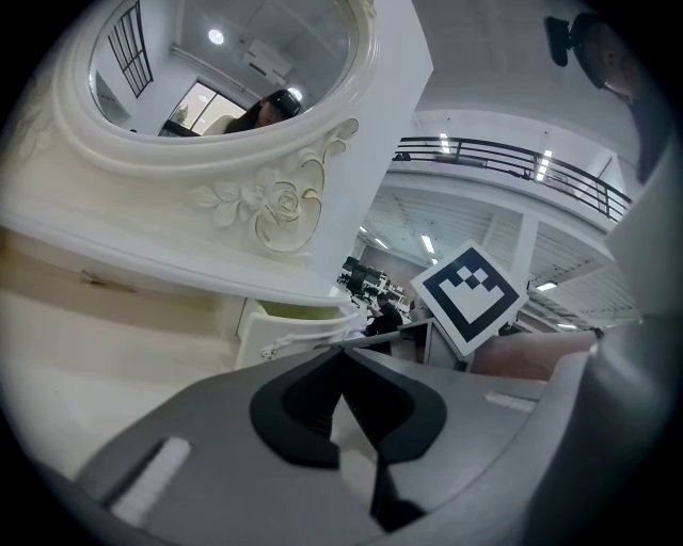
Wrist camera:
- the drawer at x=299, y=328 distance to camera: 15 centimeters
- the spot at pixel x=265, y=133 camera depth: 17 centimeters
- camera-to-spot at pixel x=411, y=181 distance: 234 centimeters
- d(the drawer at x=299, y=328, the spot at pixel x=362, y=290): 532 centimeters
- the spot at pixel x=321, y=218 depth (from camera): 34 centimeters
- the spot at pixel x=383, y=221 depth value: 414 centimeters
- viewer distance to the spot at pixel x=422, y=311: 12 centimeters
